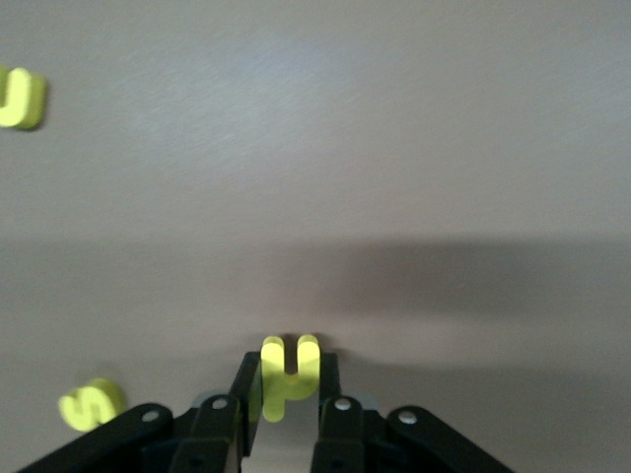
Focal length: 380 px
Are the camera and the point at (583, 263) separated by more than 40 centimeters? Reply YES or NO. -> NO.
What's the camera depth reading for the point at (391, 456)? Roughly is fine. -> The point at (391, 456) sits about 11 centimeters away.
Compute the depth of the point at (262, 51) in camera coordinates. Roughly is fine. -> Estimated at 15 centimeters.
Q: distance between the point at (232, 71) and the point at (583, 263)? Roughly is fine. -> approx 16 centimeters
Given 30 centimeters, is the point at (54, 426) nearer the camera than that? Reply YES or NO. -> YES.
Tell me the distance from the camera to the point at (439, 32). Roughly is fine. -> The camera is 15 centimeters from the point at (439, 32).
